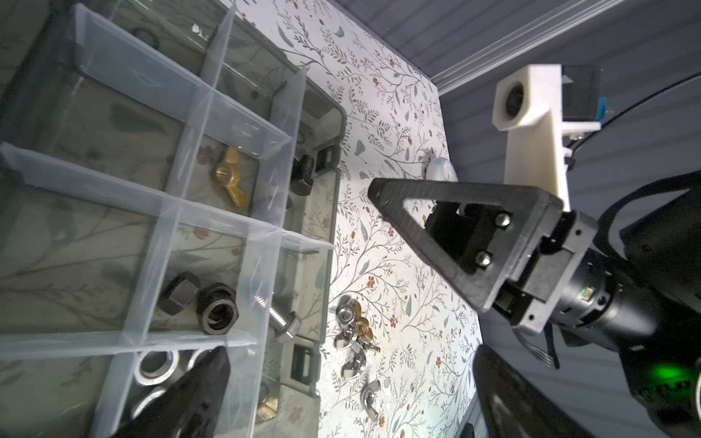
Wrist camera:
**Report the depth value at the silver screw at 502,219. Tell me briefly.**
Maybe 0.125 m.

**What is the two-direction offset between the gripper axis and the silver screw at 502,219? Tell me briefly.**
Move the gripper 0.079 m right and 0.031 m up.

